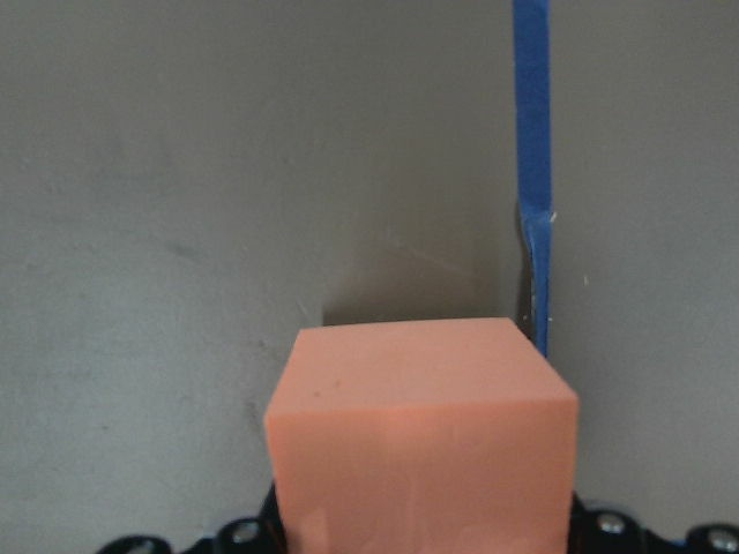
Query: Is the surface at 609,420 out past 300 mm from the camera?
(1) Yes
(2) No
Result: 2
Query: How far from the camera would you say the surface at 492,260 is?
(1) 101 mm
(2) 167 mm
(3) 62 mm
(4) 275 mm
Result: 2
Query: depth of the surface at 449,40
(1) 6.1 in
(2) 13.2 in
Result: 1
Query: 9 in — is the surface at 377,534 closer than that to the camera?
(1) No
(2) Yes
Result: 2
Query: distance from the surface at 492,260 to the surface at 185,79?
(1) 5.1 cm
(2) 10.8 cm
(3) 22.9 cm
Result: 2
